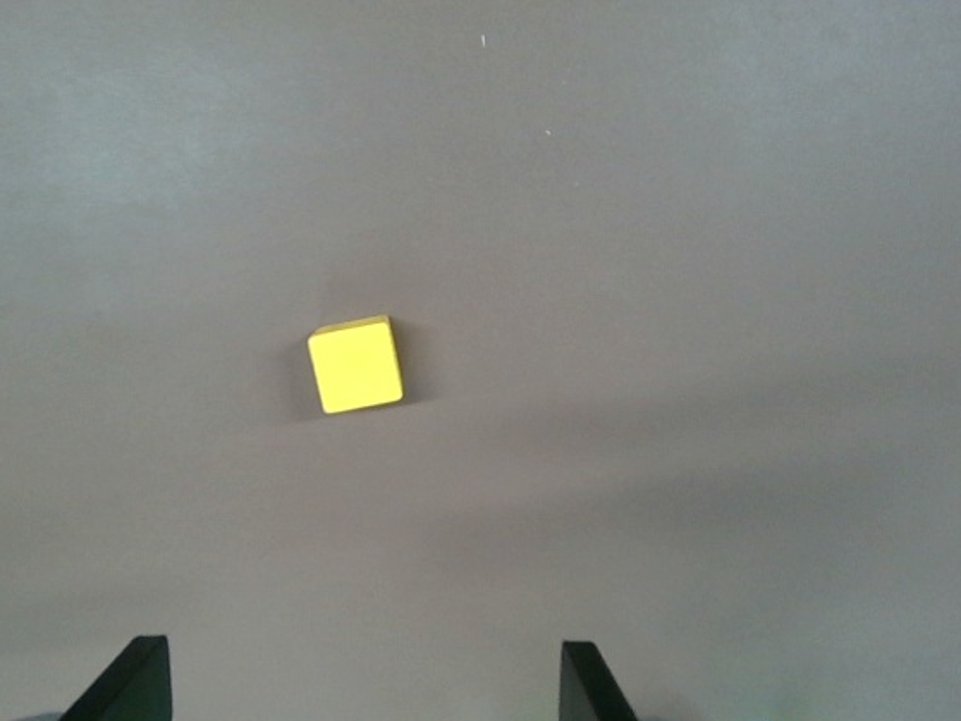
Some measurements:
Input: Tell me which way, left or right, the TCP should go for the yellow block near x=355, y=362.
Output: Left.
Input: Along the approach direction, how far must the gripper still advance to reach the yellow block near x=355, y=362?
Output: ~24.7 cm.
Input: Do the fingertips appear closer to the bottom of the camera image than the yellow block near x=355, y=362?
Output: Yes.
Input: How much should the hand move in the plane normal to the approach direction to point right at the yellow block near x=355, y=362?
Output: Left by 2.3 cm; up by 6.4 cm.
